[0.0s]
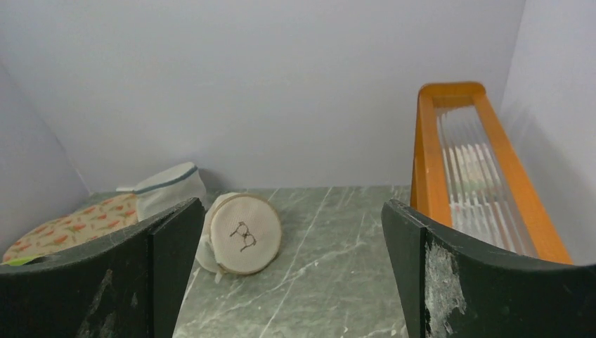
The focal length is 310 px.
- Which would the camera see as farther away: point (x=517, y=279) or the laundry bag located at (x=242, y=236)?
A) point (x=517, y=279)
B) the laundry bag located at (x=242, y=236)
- B
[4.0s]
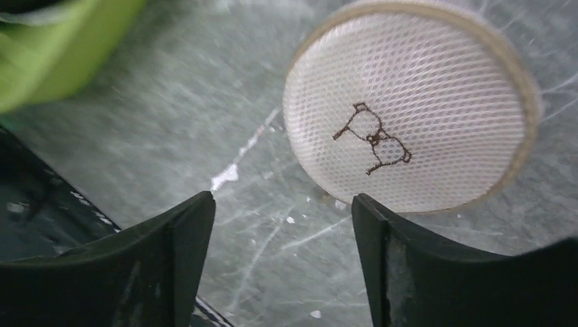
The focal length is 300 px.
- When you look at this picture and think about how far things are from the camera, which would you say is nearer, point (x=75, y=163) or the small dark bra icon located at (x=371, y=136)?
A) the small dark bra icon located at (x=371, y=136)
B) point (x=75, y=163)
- A
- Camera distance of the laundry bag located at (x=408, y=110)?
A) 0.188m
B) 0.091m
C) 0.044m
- A
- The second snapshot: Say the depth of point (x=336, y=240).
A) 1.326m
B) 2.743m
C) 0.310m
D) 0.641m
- C
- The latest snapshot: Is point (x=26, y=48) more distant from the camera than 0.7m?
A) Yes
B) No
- B
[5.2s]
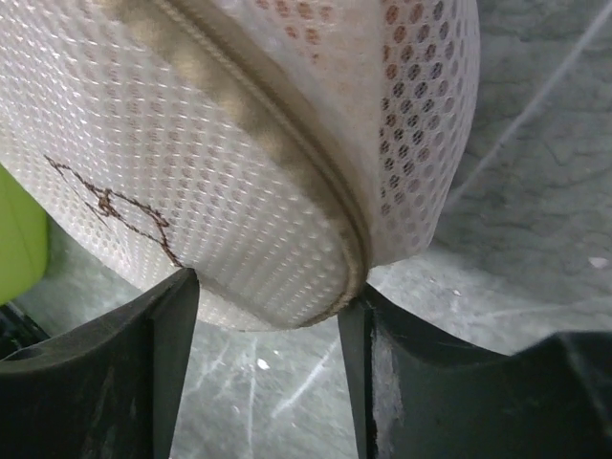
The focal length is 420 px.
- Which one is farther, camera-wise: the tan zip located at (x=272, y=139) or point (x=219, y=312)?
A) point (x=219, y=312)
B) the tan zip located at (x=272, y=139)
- A
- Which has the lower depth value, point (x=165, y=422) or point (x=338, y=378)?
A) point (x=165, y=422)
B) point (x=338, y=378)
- A
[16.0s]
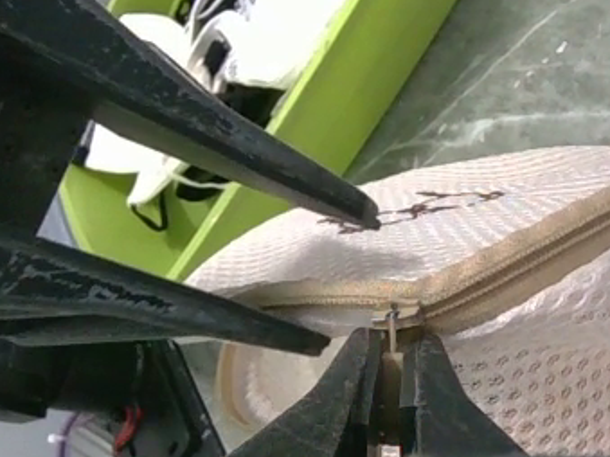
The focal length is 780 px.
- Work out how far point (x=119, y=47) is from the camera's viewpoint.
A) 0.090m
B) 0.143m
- B
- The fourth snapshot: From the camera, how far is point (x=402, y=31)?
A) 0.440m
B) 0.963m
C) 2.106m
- A
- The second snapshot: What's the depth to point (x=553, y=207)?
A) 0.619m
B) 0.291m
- B
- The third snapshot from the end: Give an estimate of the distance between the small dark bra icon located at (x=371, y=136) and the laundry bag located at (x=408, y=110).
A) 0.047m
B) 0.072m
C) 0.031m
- C
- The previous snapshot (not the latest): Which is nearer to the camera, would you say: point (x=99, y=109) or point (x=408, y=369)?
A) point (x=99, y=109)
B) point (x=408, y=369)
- B
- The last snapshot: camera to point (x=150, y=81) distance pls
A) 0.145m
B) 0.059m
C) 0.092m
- A
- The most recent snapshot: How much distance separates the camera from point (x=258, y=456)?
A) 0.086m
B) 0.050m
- A
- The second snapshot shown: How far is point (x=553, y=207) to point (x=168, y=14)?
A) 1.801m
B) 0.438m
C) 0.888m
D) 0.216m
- B
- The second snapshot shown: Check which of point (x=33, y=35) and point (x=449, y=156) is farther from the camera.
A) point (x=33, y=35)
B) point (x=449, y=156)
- A
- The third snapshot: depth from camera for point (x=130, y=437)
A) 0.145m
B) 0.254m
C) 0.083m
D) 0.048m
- C
